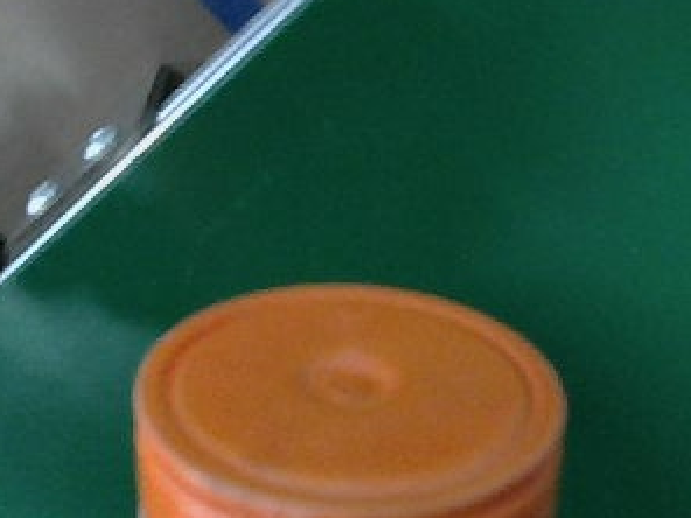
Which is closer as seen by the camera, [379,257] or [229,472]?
[229,472]

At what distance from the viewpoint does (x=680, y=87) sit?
7.37 inches

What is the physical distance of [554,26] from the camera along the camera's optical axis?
7.15 inches

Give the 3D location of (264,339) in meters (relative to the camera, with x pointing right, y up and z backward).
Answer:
(-0.010, -0.010, -0.132)

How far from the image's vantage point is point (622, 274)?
19.8 centimetres

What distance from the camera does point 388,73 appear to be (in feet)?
0.594

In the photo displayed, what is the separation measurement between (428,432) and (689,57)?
0.325ft

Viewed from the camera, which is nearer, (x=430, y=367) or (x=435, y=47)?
(x=430, y=367)

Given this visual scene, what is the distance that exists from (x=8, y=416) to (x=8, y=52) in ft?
0.300

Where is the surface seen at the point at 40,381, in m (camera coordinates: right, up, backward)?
(-0.055, -0.022, -0.194)

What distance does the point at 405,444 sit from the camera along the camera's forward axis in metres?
0.116

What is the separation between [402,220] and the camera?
19.0 centimetres

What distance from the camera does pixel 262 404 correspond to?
12.1 cm

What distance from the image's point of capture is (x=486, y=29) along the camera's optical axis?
7.10 inches

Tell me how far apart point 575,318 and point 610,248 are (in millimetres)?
14

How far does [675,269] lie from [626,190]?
18 millimetres

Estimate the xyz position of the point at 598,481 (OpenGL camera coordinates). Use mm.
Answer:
(47, -42, -211)

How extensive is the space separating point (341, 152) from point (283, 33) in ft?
0.075

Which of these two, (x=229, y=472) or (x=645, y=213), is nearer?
(x=229, y=472)

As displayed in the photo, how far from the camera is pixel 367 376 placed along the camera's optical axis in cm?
12.6
